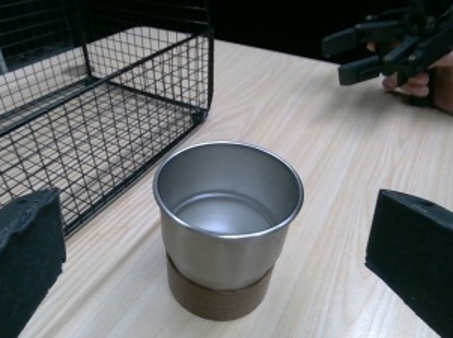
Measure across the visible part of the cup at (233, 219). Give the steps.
True size ≈ 10.6 cm
Endpoints: (220, 141), (249, 312)
Size in pixels = sqrt((249 - 220)^2 + (312 - 141)^2) = 173 px
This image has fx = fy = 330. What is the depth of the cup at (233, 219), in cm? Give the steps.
Depth = focal length * true size / size in pixels = 330 * 10.6 / 173 = 20.2 cm
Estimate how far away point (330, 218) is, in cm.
26.9
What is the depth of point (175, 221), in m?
0.155
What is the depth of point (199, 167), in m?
0.212
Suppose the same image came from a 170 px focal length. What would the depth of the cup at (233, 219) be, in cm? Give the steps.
Depth = focal length * true size / size in pixels = 170 * 10.6 / 173 = 10.4 cm
